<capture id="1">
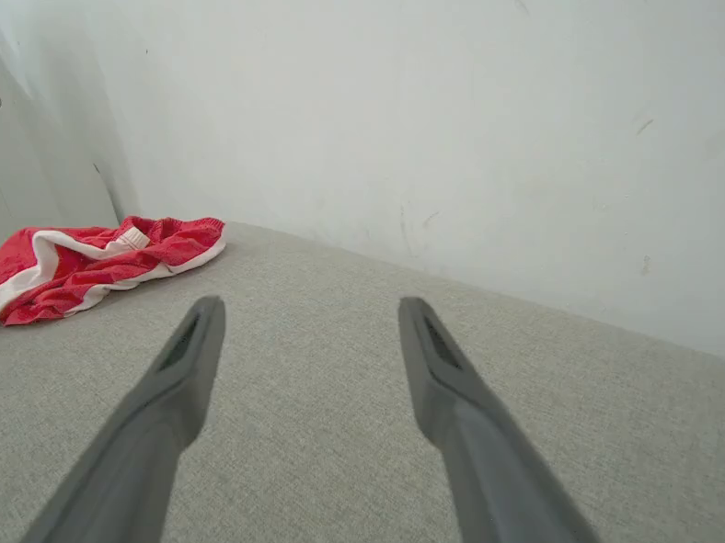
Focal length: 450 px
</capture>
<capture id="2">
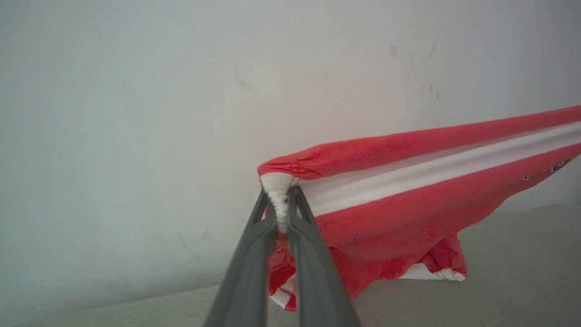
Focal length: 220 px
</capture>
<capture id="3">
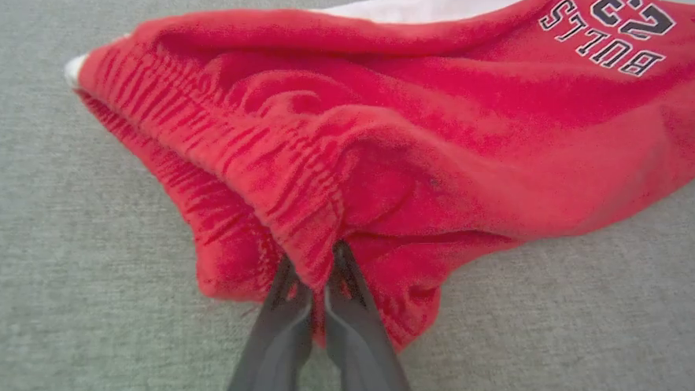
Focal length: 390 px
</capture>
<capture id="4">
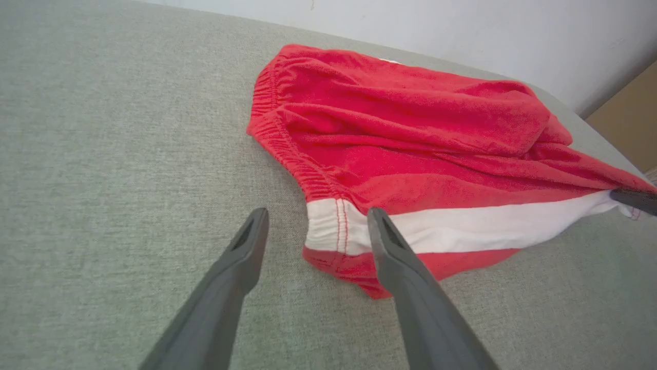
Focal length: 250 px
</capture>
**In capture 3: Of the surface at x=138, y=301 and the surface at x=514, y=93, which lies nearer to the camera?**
The surface at x=138, y=301.

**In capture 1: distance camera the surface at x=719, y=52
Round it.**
Roughly 0.35 m.

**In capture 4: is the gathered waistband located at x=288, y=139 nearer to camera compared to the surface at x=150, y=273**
No.

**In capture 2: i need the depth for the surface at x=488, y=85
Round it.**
Roughly 0.35 m.

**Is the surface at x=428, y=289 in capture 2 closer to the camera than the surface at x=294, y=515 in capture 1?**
No.

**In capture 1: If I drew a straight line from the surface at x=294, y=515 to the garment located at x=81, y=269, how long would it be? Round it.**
Roughly 0.32 m.

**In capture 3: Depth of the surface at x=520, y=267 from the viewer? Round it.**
Roughly 0.14 m.

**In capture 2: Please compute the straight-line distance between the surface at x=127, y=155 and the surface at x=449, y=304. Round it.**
Roughly 0.42 m.

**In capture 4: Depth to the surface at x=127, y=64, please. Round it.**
Roughly 0.19 m.

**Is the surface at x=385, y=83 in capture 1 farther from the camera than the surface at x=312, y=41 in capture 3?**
Yes.

